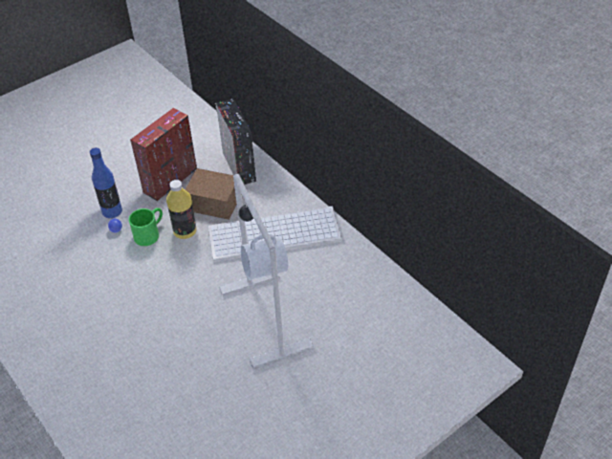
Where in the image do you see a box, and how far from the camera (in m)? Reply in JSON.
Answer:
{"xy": [163, 153], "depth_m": 2.355}

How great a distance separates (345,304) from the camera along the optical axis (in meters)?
2.152

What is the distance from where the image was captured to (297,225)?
2325 mm

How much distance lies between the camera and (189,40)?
3148mm

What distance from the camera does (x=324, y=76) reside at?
2.498 metres

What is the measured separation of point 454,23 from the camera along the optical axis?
4.344 meters

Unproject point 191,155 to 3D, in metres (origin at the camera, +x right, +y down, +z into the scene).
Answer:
(-0.338, -0.219, 2.465)

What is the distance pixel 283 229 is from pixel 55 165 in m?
0.765

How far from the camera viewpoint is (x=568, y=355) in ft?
7.220

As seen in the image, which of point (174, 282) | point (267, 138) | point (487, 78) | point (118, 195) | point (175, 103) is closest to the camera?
point (174, 282)

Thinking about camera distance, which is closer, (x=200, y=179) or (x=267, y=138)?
(x=200, y=179)

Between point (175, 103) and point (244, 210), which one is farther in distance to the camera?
point (175, 103)

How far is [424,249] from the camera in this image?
2.525 meters

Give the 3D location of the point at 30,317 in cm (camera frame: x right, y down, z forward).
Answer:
(-71.3, 22.9, 215.3)

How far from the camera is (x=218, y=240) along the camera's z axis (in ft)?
7.529

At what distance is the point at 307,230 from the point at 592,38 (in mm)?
2579

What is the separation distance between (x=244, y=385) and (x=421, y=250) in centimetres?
80.3

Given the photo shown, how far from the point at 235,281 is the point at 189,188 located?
1.077 feet
